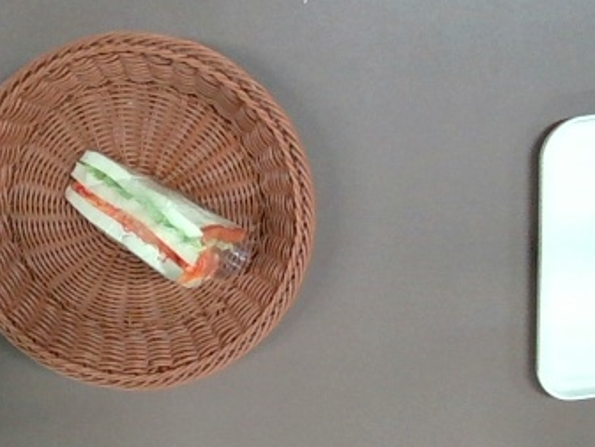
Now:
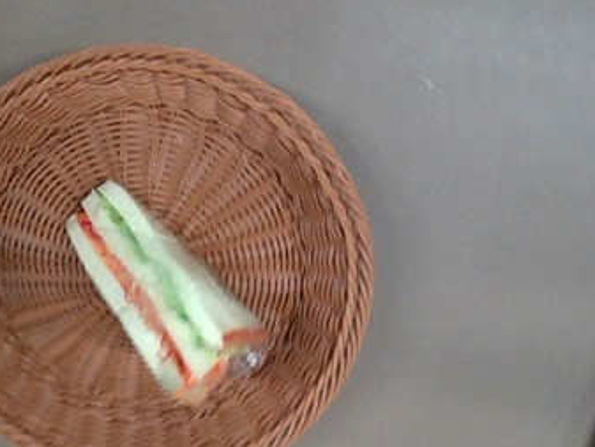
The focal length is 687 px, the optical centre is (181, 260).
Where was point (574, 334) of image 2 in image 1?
[485, 159]
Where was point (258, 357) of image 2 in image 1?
[245, 255]
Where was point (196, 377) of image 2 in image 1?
[191, 265]
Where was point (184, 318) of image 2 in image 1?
[170, 226]
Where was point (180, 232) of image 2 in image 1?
[153, 173]
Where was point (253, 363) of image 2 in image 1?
[242, 260]
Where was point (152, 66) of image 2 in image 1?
[90, 52]
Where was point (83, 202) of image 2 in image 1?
[73, 173]
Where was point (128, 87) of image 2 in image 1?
[78, 75]
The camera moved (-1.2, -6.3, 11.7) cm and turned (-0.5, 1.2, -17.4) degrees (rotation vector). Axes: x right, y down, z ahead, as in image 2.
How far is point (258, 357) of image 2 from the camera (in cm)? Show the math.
Same point in image 1: (245, 255)
Lens distortion: small
Without the rotation = (245, 255) rotated by (0.5, -1.2, 17.4) degrees = (230, 266)
Parallax in y = 266 - 357 = -91 px
Pixels from centre = 266 - 260 = 6 px
Depth = (focal length * move down - pixels from centre * move ahead) / parallax = (687 * (-6.3) - 6 * 11.7) / (-91) = (-4328.1 - 70.2) / (-91) = -4398.3 / (-91) = 48.3 cm
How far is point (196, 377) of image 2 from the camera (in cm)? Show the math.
Same point in image 1: (191, 265)
Lens distortion: small
Without the rotation = (191, 265) rotated by (0.5, -1.2, 17.4) degrees = (176, 260)
Parallax in y = 260 - 377 = -117 px
Pixels from centre = 260 - 260 = 0 px
Depth = (focal length * move down - pixels from centre * move ahead) / parallax = (687 * (-6.3) - 0 * 11.7) / (-117) = (-4328.1 - 0) / (-117) = -4328.1 / (-117) = 37.0 cm
